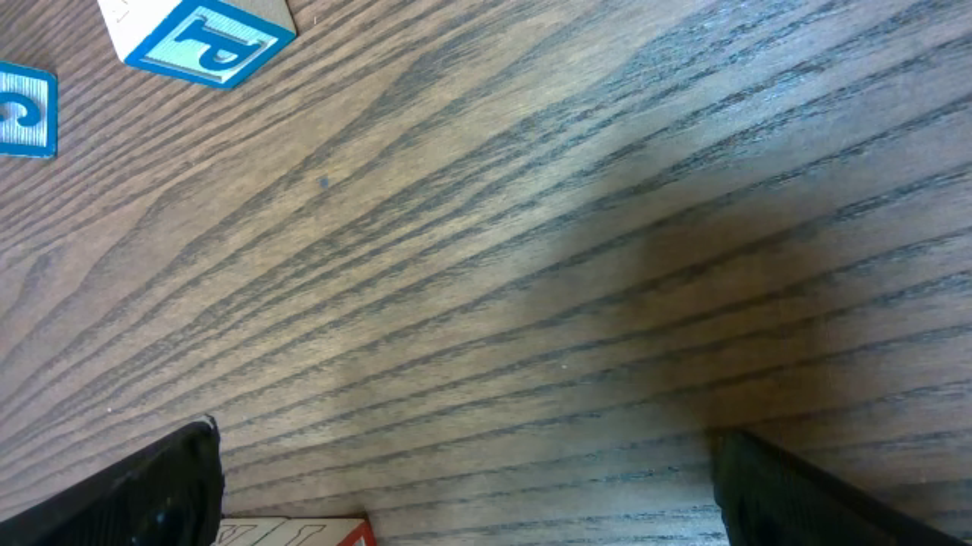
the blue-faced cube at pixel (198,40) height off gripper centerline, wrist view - Up: 7cm.
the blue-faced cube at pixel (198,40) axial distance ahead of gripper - 6cm.
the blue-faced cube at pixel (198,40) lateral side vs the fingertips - Left.
